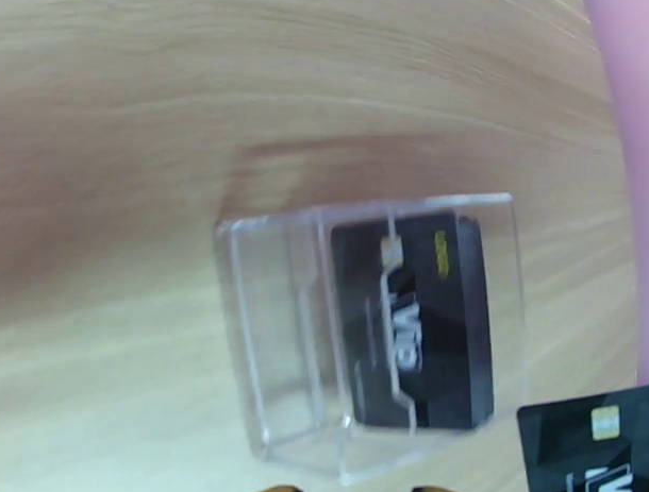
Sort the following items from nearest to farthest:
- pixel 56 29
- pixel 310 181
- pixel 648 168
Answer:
pixel 56 29
pixel 310 181
pixel 648 168

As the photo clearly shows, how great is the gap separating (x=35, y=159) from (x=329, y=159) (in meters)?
0.136

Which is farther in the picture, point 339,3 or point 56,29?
point 339,3

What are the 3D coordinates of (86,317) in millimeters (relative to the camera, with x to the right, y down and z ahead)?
(-91, 25, 152)

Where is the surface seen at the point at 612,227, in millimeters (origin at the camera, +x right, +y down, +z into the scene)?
(309, -26, 411)

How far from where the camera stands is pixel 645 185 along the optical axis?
49.3 cm

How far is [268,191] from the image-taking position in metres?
0.199

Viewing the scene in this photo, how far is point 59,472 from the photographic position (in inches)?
5.36

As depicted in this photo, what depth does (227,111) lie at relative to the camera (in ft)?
0.621

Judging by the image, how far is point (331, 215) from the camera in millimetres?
215

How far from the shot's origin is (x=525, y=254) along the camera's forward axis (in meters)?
0.304

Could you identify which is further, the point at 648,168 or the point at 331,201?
the point at 648,168

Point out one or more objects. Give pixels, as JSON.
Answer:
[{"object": "clear plastic tray", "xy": [271, 336]}]

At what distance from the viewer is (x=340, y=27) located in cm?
22.7

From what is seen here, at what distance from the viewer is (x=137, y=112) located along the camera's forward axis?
0.167 m

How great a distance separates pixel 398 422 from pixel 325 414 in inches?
1.64

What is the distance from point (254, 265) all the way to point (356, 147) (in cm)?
8.2

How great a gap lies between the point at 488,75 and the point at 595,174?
18.8cm
